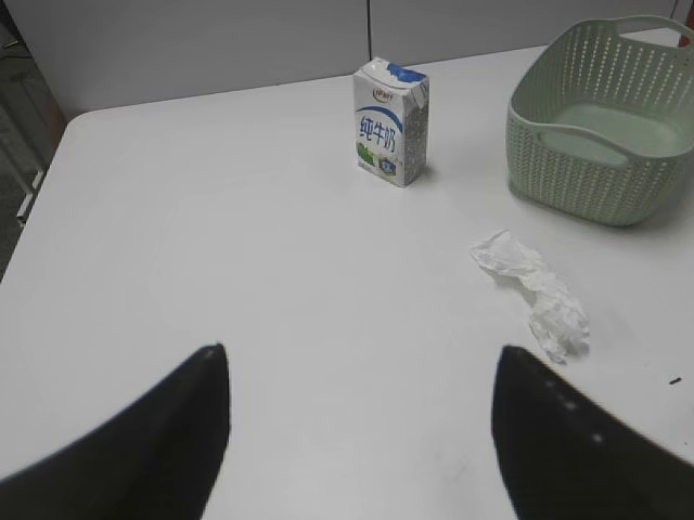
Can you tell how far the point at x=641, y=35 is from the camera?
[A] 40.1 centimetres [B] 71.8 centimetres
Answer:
B
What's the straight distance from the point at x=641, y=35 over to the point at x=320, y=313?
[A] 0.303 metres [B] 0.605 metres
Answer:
B
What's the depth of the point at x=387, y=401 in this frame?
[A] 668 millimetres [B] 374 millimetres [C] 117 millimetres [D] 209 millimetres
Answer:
B
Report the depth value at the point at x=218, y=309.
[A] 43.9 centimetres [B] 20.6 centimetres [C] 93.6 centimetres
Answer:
A
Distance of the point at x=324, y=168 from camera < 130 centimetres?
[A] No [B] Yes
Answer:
B
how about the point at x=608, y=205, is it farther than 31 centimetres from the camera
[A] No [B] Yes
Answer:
B
